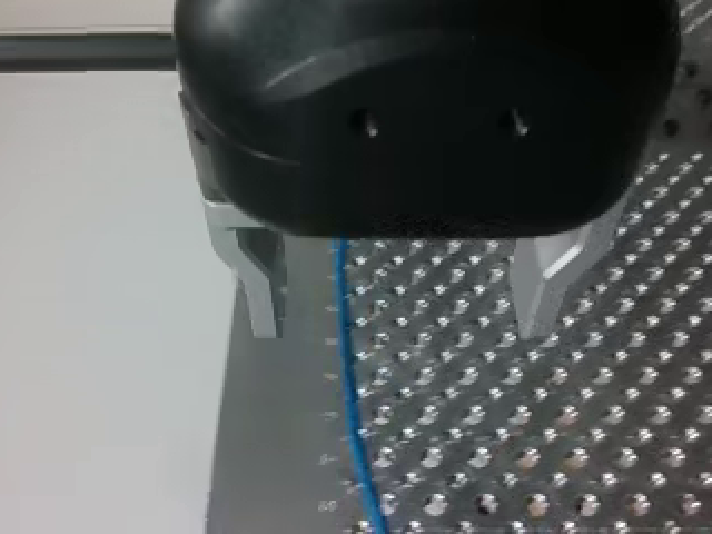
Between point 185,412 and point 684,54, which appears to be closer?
point 185,412

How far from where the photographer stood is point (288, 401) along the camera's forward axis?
0.30m

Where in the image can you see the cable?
[357, 434]

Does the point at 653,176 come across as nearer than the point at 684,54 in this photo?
Yes

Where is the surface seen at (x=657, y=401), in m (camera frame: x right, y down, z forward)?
(0.133, 0.059, 0.298)

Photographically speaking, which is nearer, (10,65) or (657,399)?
(657,399)

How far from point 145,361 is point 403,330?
0.412ft

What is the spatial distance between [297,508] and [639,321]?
184 millimetres

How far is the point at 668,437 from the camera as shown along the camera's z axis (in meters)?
0.29

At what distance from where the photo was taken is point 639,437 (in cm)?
29.1

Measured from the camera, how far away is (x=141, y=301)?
354 millimetres

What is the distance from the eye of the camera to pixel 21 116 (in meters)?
0.47

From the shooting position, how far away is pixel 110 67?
55.0 cm

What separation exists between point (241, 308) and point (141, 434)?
0.08m

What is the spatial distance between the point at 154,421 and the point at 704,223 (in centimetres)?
30.1

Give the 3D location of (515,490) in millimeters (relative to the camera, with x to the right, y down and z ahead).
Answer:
(65, 91, 273)

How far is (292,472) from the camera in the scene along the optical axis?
280 mm

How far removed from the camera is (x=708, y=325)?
0.32 meters
